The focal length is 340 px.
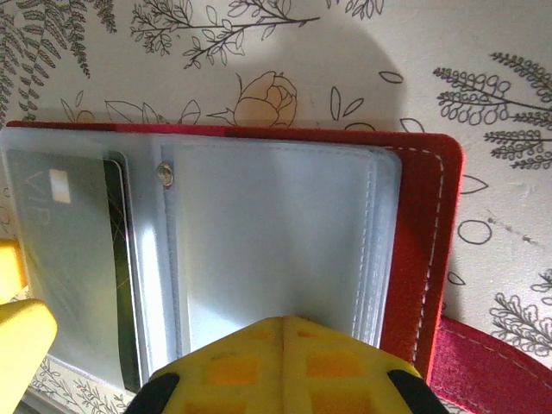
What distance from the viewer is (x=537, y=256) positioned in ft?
0.223

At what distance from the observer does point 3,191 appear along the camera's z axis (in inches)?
6.12

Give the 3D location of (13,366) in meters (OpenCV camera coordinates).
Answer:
(-0.079, 0.048, 0.100)

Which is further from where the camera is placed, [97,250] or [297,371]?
[97,250]

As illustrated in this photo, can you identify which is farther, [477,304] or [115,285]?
[115,285]

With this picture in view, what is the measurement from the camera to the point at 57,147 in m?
0.107

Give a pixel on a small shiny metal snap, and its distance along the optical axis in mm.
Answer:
(164, 175), 98 mm

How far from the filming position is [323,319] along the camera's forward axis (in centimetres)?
8.4

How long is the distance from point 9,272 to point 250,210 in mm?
128

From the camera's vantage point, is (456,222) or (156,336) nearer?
(456,222)

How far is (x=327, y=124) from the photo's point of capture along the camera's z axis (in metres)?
0.081

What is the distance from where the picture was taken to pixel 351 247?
7.6 centimetres

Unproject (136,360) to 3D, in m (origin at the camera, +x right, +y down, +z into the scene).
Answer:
(-0.049, 0.054, 0.116)

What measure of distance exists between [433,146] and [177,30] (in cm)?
7.6

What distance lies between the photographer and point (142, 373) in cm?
11.7

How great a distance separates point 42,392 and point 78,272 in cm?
11.8

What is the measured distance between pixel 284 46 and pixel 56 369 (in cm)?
18.8

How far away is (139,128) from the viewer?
0.106 meters

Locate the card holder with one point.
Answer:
(424, 259)
